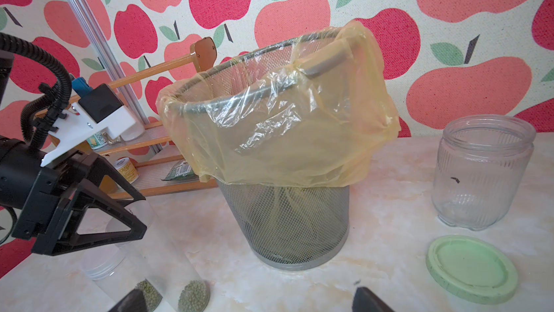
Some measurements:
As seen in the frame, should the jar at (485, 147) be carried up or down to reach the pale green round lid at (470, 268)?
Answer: Down
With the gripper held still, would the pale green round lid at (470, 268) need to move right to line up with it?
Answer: Nope
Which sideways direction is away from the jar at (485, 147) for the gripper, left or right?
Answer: Left
